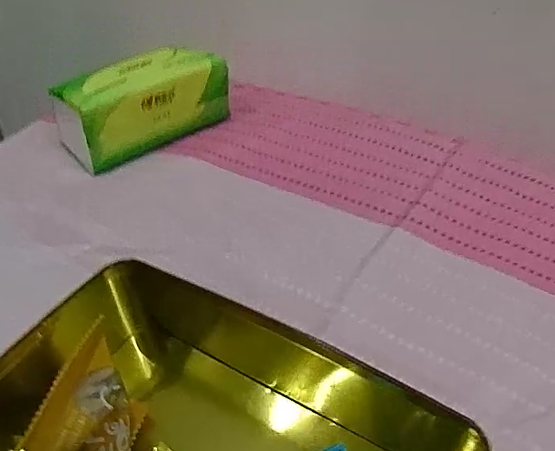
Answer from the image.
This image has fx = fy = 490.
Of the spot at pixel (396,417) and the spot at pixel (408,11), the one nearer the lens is the spot at pixel (396,417).
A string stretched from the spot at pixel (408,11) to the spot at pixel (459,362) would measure 27.7 cm.
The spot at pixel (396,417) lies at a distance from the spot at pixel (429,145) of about 26.3 cm.
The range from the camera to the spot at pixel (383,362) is 21.0 cm.
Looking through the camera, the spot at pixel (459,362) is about 20.7 cm away.
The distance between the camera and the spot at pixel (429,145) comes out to 37.0 cm.
